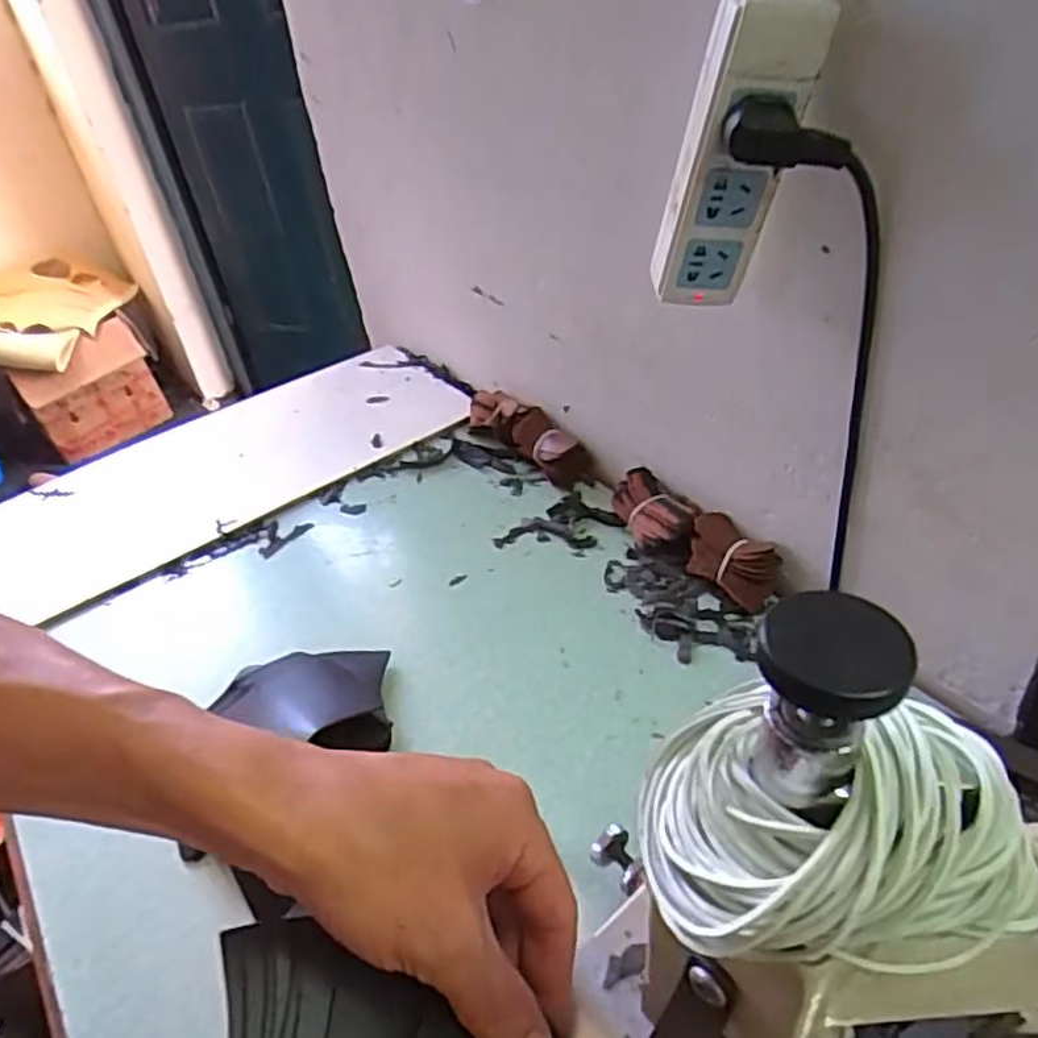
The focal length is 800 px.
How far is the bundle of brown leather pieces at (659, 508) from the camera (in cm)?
69.1
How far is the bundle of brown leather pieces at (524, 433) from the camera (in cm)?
81.5
